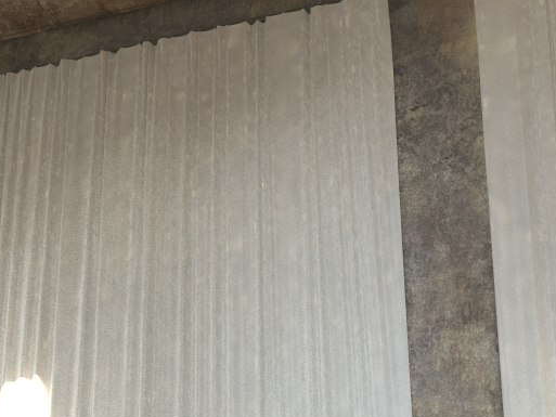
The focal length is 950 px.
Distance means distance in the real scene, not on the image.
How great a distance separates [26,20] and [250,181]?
165 inches

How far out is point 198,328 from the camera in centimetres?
1048

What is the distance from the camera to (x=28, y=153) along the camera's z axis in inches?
488

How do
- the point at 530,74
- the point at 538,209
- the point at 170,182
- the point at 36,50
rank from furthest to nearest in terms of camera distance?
1. the point at 36,50
2. the point at 170,182
3. the point at 530,74
4. the point at 538,209

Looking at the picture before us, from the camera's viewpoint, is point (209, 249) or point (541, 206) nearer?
point (541, 206)

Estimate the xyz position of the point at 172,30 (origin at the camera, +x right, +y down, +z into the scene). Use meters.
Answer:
(-1.32, -2.19, 12.68)

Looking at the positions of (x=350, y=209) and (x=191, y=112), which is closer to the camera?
(x=350, y=209)

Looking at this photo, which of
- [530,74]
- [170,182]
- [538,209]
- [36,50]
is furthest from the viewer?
[36,50]

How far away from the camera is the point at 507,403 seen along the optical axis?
9.04m

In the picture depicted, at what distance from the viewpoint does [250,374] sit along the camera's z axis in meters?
10.1

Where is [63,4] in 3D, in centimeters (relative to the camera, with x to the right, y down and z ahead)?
(-273, -254, 1295)

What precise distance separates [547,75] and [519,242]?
1.90 meters

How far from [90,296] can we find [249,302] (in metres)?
2.00

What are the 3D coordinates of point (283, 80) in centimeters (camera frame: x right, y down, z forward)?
(7, -146, 1161)

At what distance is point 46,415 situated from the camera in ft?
35.1

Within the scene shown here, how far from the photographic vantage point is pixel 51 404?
34.9 ft

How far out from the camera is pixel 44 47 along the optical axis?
13.3m

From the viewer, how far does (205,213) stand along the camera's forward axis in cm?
1112

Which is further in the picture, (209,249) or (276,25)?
(276,25)

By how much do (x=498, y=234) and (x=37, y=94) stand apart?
6.27m

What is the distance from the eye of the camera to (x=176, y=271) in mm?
10931

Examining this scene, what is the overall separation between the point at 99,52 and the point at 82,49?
0.26 m

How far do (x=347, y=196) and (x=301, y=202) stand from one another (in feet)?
1.72
